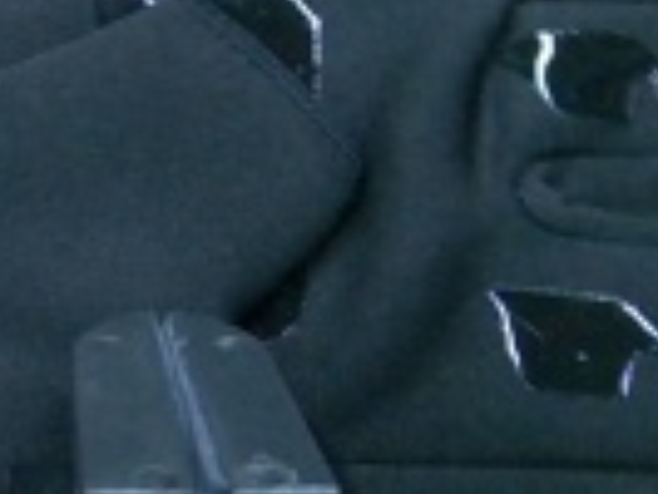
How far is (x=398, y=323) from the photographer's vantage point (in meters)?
0.134

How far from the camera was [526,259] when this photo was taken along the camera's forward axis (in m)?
0.144

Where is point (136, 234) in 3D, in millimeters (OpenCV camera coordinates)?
(-23, -2, 128)

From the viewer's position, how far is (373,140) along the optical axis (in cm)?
14.6

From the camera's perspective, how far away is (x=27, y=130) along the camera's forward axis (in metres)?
0.124

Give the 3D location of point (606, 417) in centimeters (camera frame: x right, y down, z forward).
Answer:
(3.0, 2.0, 13.3)

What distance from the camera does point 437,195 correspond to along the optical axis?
0.474 feet

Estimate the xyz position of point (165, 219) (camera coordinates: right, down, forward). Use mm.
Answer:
(-20, -3, 130)

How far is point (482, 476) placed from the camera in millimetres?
131

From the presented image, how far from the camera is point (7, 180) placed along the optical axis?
12.3 cm

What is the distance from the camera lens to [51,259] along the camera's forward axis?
124 mm

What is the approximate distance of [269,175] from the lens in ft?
0.444
